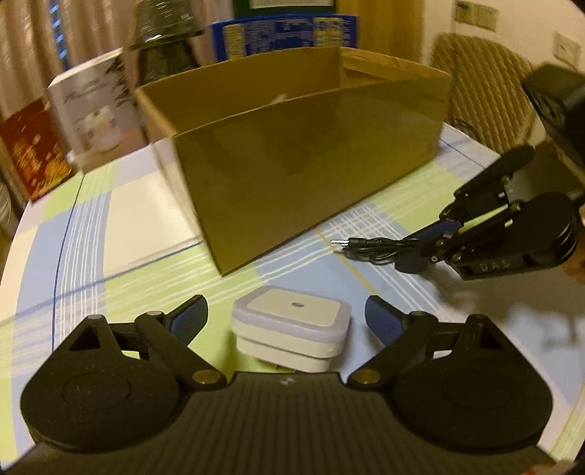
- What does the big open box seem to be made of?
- Brown cardboard
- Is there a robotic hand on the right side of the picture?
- Yes, a black one.
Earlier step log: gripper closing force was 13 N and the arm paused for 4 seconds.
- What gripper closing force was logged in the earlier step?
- 13 N
- Estimate the camera's range to the white square plug-in night light @ 291,329.
- I'd estimate 11.0 cm.
- Give the depth of the point @ 94,109 relative to the camera.
- Around 29.2 cm.
- Is the wicker chair @ 482,91 more in the foreground than the open brown cardboard box @ 311,153?
- no
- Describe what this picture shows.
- A black gripper reaches toward a small white rounded object on a table, with an open box behind it and a black robotic hand holding a dark item at the right.
